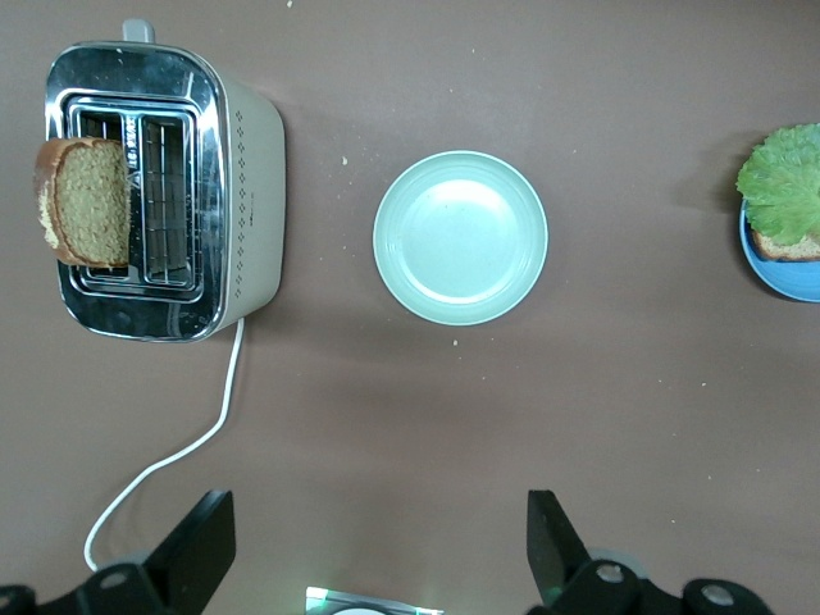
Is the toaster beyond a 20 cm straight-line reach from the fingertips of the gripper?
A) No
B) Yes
B)
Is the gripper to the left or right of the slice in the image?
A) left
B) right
B)
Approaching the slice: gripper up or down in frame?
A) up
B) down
A)
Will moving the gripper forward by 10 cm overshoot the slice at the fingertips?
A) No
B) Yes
A)
